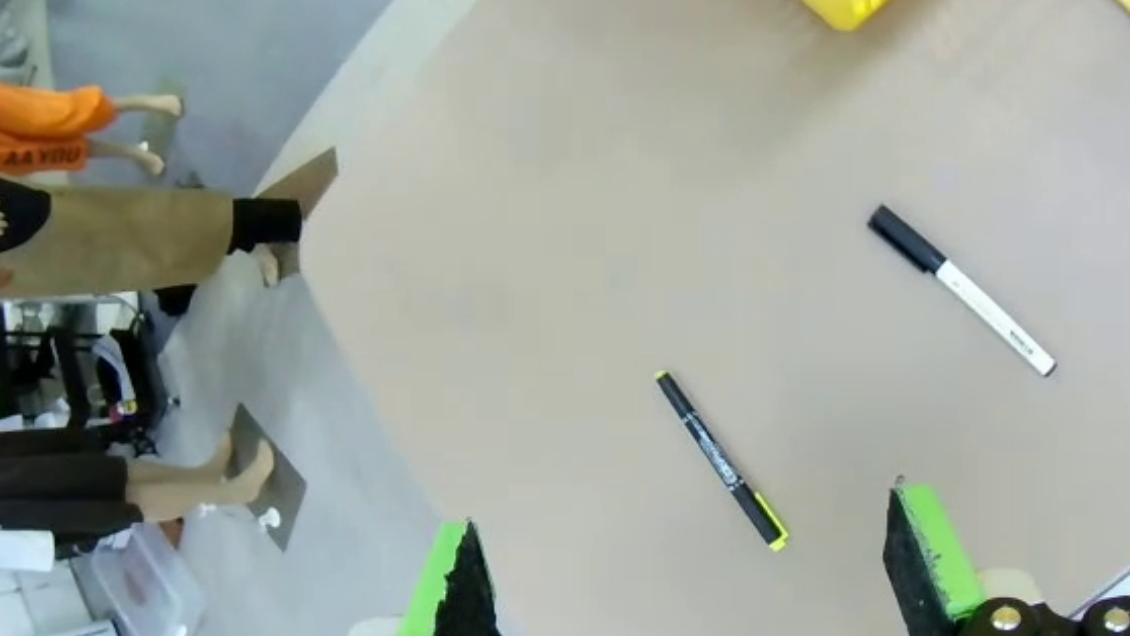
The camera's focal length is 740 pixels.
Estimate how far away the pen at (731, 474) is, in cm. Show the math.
True size ≈ 13.4 cm
Opposite edges: (660, 373), (782, 545)
Apparent size = √((782 - 660)² + (545 - 373)²) = 211 px
Distance from the camera = focal length × true size / apparent size = 740 × 13.4 / 211 = 47.0 cm
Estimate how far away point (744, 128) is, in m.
0.449
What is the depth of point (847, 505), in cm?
42.0
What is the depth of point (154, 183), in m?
2.303
